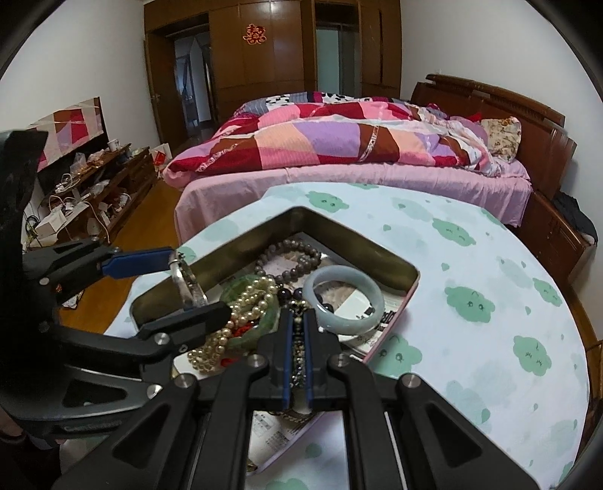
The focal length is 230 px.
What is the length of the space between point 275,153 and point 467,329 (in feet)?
2.53

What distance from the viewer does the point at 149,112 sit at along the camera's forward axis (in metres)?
2.14

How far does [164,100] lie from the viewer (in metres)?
2.38

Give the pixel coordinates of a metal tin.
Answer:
(361, 242)

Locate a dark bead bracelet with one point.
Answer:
(286, 260)

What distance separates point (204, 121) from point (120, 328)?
5056 millimetres

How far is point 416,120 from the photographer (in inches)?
42.01

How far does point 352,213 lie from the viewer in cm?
30.1

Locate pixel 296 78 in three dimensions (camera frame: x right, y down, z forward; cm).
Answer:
(3.3, -237.1, 238.7)

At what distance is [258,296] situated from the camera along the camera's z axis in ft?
0.56

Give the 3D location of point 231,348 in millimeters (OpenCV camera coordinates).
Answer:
(-45, 65, 152)

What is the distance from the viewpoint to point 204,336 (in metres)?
0.10

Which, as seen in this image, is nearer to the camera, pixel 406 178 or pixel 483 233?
pixel 483 233

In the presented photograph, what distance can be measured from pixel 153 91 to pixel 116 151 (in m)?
1.65

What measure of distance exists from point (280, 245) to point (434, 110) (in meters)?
2.20

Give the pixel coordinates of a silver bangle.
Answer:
(188, 279)

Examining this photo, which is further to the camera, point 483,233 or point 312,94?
point 312,94

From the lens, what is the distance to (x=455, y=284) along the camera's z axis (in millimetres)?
207

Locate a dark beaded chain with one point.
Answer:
[297, 362]

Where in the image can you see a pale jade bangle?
(344,297)

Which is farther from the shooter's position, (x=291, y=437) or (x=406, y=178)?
(x=406, y=178)

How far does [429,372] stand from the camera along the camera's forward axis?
5.83 inches
